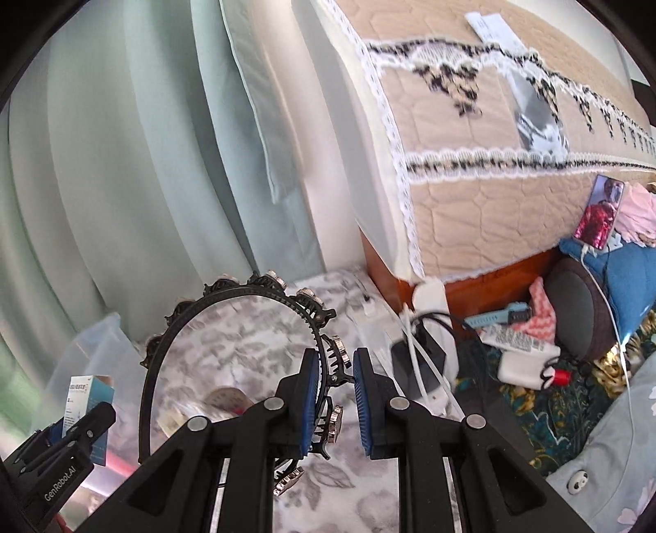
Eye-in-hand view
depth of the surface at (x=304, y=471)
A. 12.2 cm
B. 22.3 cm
B
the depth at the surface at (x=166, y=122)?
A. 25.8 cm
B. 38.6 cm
A
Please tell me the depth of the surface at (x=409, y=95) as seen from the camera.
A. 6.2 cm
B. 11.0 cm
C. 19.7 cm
C
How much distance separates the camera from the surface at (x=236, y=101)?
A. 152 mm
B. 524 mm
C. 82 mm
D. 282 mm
D
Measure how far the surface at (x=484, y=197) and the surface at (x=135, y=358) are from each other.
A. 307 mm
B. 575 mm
B
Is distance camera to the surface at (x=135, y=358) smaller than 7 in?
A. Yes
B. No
B
